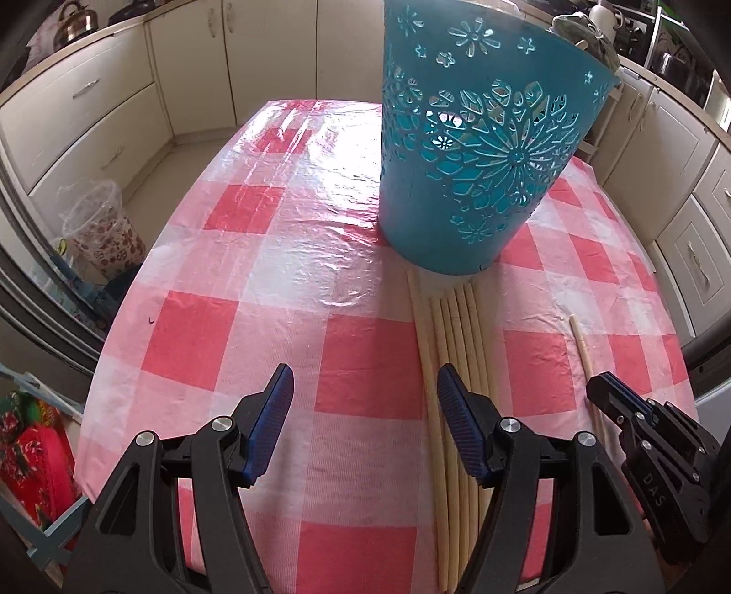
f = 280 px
Prompt: Please tell me the depth of the teal cut-out bucket located at 480,160 as seen from the camera. A rough figure will do.
Response: Roughly 0.10 m.

Prompt: Where in the image do you see a single chopstick, and how far from the camera (in meters)?
Response: 583,347, 0.16 m

